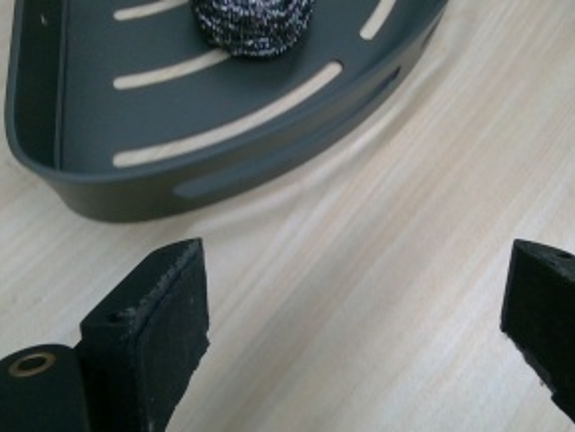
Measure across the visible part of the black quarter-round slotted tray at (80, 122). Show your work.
Actual size ≈ 14.5 cm
Edges: (6, 110), (373, 110)
Size in pixels = 373 − 6 = 367 px
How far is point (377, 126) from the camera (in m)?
0.210
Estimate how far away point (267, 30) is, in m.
0.191
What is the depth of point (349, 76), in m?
0.216
